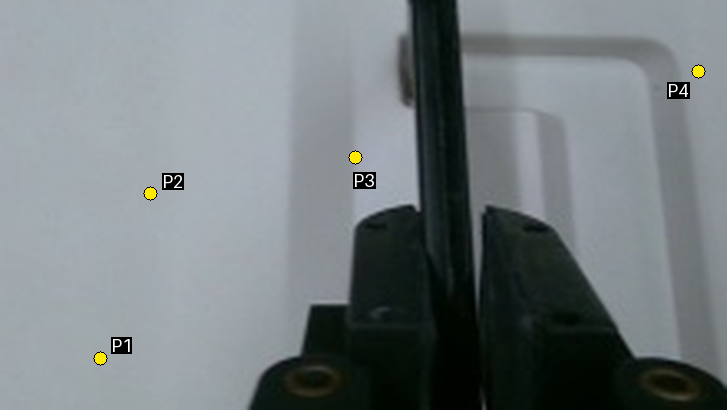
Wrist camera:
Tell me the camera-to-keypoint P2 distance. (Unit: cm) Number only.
13.9
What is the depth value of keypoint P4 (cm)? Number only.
15.2
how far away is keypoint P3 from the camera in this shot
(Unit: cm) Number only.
13.5
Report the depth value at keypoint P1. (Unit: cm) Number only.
13.1
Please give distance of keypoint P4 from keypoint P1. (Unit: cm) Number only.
13.4
